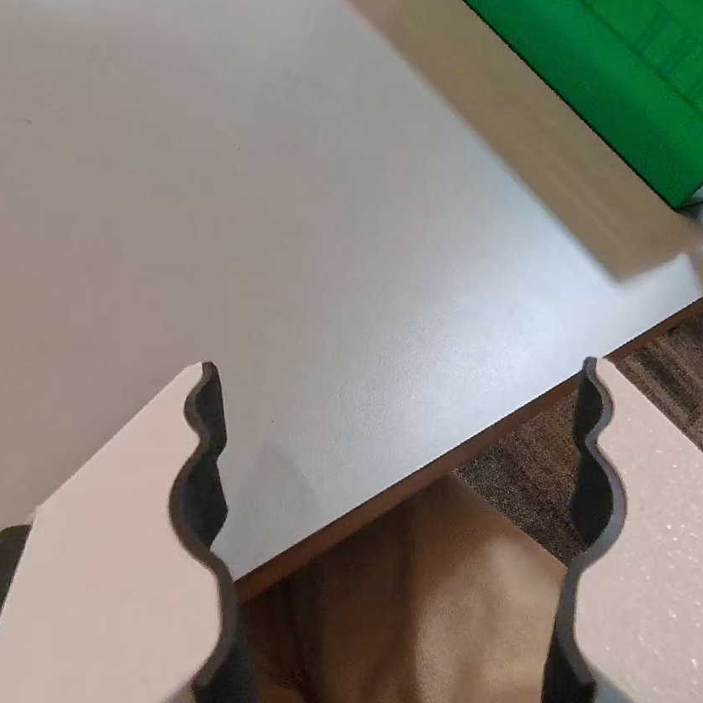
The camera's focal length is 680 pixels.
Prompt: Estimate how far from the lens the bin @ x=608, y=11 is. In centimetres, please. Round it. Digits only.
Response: 44

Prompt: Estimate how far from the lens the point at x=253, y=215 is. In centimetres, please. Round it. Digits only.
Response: 25

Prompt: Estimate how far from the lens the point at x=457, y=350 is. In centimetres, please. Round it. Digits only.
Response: 25

